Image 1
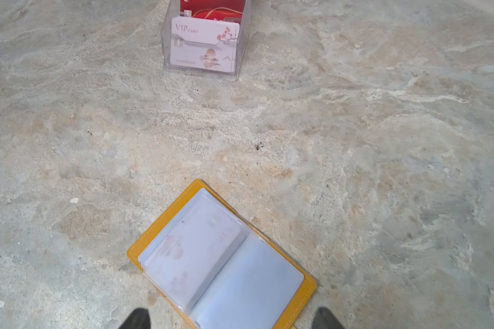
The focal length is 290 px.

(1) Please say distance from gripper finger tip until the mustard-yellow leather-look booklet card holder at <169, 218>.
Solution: approximately 22.1 centimetres
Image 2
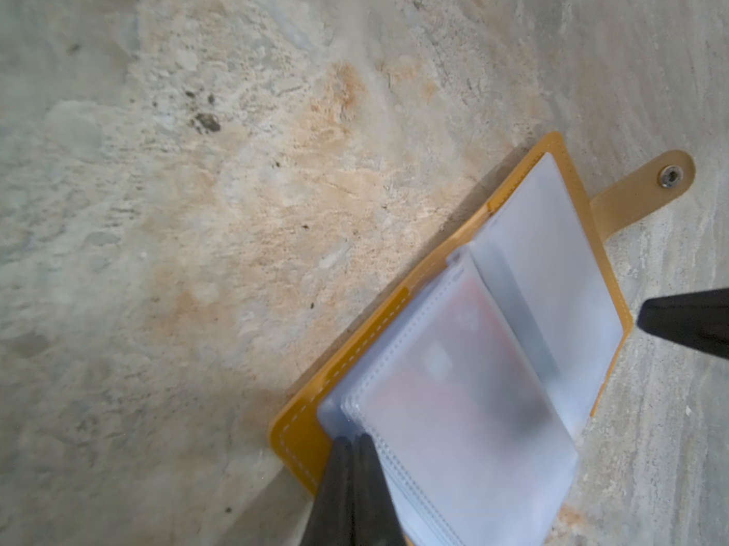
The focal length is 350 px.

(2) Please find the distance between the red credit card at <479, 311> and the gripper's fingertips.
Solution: approximately 5.9 centimetres
